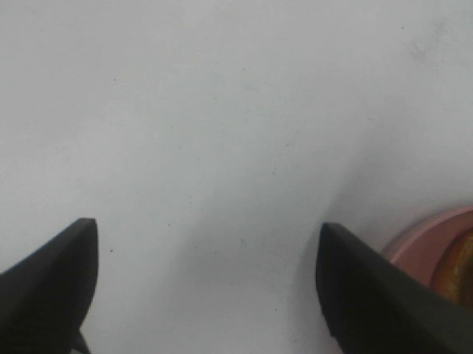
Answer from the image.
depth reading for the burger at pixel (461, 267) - 9.7 inches
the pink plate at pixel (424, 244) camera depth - 10.3 inches
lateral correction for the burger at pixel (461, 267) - Right
